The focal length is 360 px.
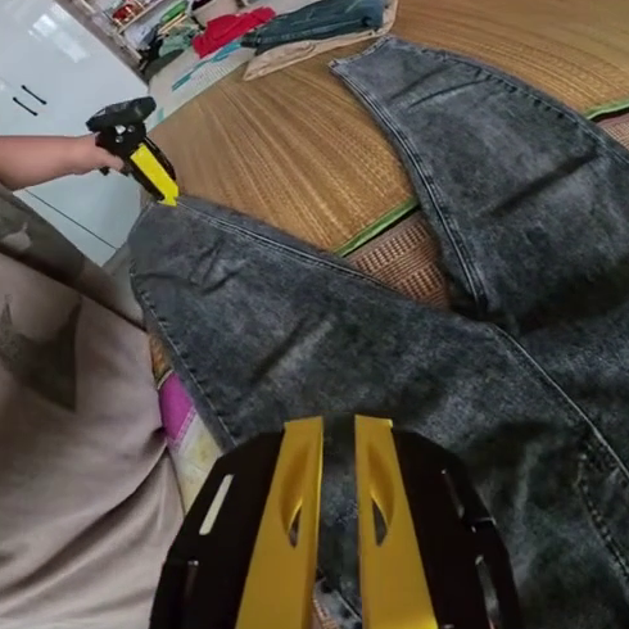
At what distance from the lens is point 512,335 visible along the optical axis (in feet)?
0.94

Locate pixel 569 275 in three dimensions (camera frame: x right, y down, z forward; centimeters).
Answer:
(22.6, -4.9, 28.6)

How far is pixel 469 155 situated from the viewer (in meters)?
0.41

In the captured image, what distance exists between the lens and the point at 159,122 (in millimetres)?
1084

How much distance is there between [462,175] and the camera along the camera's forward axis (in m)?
0.39

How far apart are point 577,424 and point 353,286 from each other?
24.5 centimetres

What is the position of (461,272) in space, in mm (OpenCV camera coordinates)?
(134, -43, 326)

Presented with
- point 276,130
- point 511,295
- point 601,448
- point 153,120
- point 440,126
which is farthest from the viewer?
point 153,120

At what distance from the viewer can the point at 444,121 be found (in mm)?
456

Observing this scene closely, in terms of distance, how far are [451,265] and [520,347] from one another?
10.1 centimetres

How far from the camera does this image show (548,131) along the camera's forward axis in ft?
1.26

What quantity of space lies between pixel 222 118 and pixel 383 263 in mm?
664

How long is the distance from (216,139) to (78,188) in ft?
5.10

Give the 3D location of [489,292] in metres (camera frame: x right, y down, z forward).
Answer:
(0.156, -0.027, 0.310)

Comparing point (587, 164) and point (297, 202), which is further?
point (297, 202)

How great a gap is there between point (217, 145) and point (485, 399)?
72.3 cm

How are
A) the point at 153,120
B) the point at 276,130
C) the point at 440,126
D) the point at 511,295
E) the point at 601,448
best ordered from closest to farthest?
the point at 601,448
the point at 511,295
the point at 440,126
the point at 276,130
the point at 153,120

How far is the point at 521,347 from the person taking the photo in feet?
0.91

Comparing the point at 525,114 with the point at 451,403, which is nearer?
the point at 451,403

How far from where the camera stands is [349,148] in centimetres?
52.5

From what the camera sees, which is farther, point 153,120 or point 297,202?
point 153,120

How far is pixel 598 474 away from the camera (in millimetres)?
199

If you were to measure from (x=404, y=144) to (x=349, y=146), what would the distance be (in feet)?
0.31
